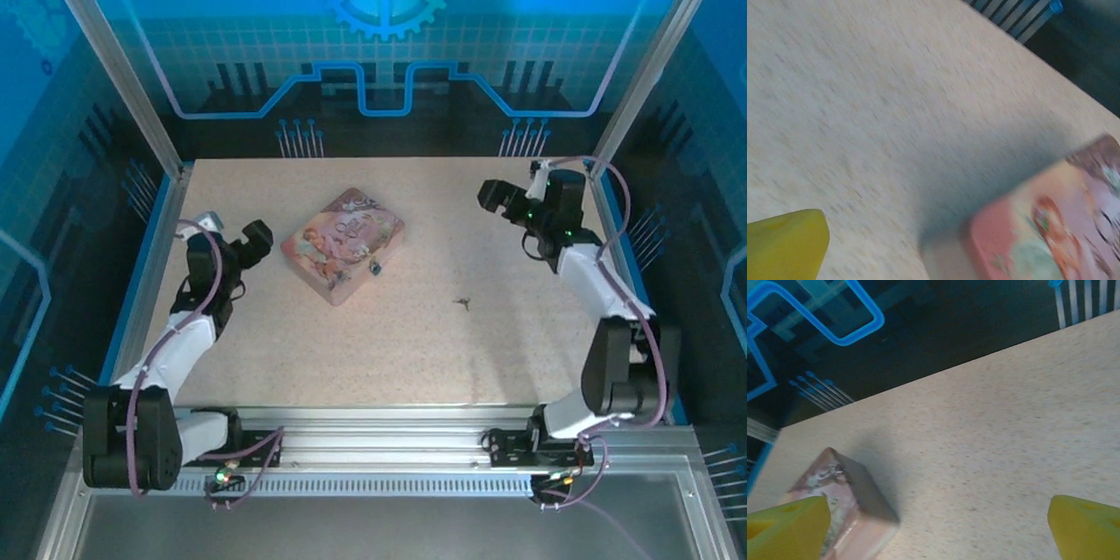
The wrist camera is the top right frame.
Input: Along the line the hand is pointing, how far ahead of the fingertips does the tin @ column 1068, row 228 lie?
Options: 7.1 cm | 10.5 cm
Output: 10.5 cm
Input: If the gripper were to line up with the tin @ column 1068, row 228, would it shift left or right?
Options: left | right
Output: right
